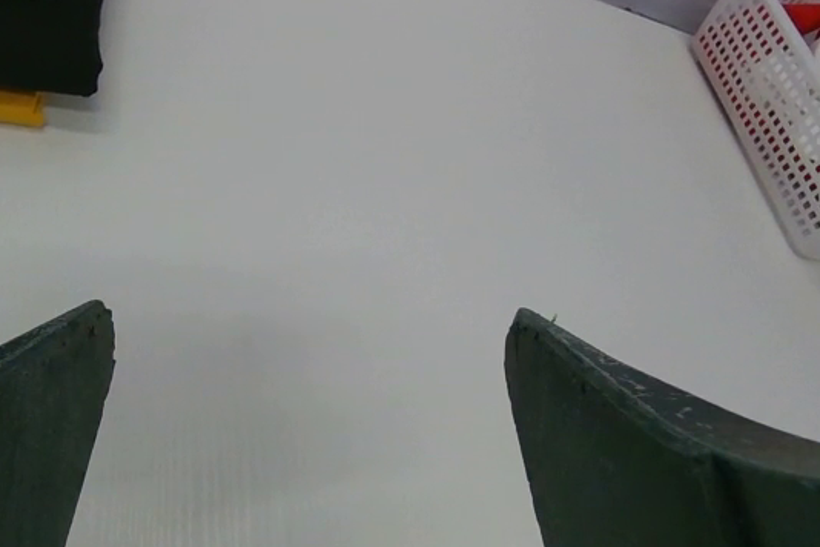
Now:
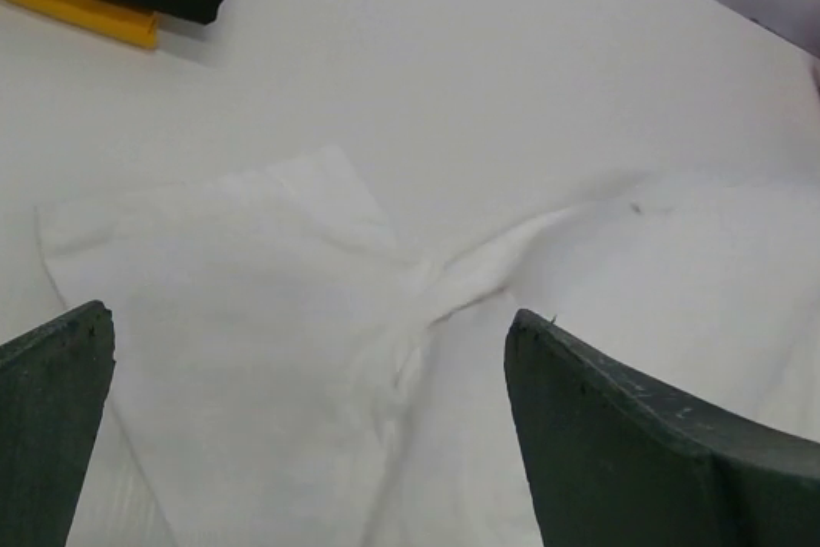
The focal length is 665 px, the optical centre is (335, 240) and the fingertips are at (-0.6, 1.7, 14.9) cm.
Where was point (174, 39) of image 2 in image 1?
[61, 114]
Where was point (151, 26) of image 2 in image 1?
[36, 106]
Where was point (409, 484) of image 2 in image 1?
[377, 491]
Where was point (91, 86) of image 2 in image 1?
out of view
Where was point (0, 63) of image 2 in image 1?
out of view
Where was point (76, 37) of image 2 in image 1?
out of view
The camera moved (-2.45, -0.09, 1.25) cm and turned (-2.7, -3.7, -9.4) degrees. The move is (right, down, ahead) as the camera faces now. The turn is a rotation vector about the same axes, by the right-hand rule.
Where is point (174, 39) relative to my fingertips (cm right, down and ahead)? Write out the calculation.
In image 1: (61, 114)
Lens distortion: small
With the camera's turn undone = (61, 114) rotated by (2.7, 3.7, 9.4) degrees = (133, 45)
Disparity in x = 133 − 174 = -41 px
Pixels from centre = 133 − 335 = -202 px
Depth = (focal length × move right − pixels from centre × move ahead) / disparity = (665 × (-2.45) − (-202) × 1.25) / (-41) = (-1629.25 − (-252.5)) / (-41) = -1376.75 / (-41) = 33.6 cm
Right of the camera = (x − centre x) × depth / focal length = (174 − 335) × 33.6 / 665 = -8.1 cm
Down from the camera = (y − centre y) × depth / focal length = (39 − 240) × 33.6 / 665 = -10.2 cm
Offset = (right, down, depth) − fingertips = (-8.1, -10.2, 33.6) − (-0.6, 1.7, 14.9) = (-7.5, -11.9, 18.7) cm
Would closing now pinch that exact spot? no
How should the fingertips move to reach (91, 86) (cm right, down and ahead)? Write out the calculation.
In image 1: out of view, so can't triangulate
Depth ≈ 31.2 cm
Right of the camera = (x − centre x) × depth / focal length = (91 − 335) × 31.2 / 665 = -11.4 cm
Down from the camera = (y − centre y) × depth / focal length = (86 − 240) × 31.2 / 665 = -7.2 cm
Offset = (right, down, depth) − fingertips = (-11.4, -7.2, 31.2) − (-0.6, 1.7, 14.9) = (-10.8, -8.9, 16.3) cm
Would closing now pinch that exact spot? no
